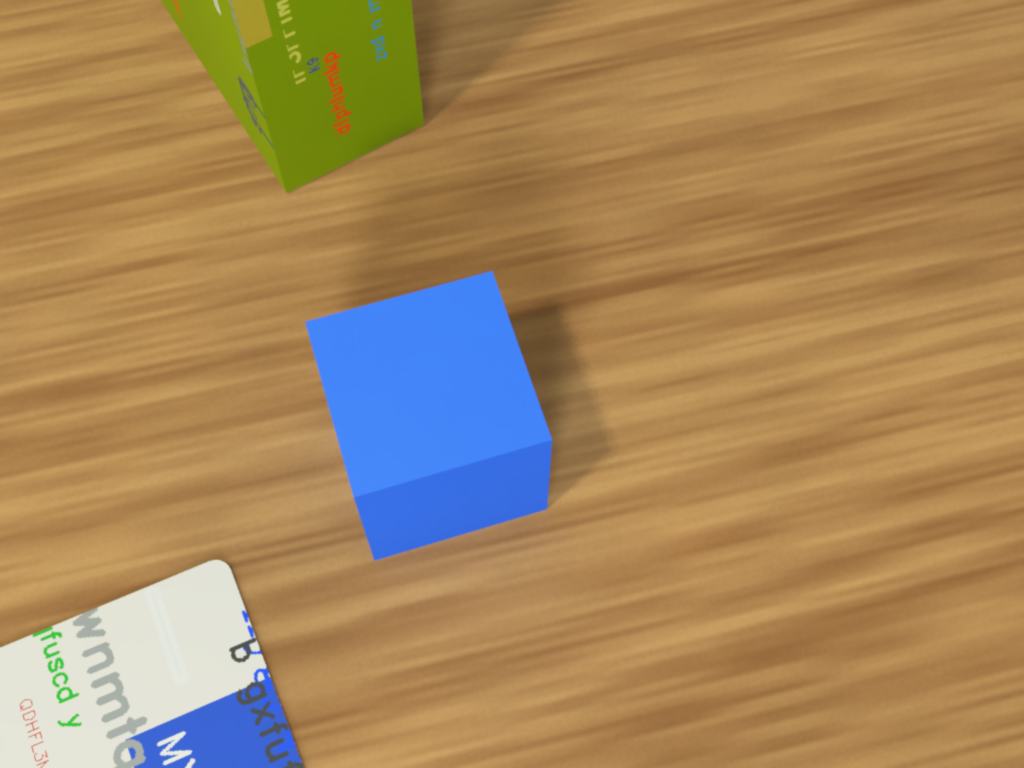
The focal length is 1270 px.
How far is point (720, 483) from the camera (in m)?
0.251
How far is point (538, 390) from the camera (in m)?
0.260
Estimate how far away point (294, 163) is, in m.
0.272
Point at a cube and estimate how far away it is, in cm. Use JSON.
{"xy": [433, 414], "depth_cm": 21.9}
